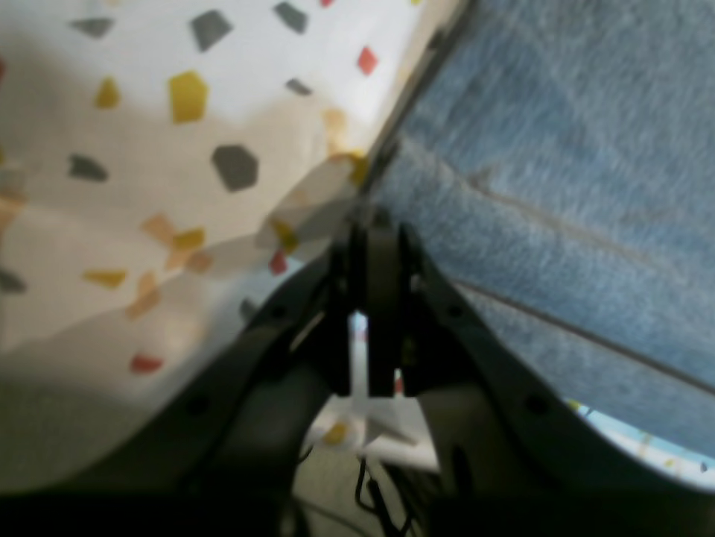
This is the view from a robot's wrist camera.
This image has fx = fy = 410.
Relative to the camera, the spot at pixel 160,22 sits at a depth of 0.11 m.
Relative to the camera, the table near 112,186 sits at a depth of 0.12 m.
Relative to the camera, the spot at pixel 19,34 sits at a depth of 0.10 m.
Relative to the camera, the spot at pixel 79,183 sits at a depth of 0.11 m.
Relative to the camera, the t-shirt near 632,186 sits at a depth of 0.17 m.
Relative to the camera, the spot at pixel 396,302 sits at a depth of 0.10 m.
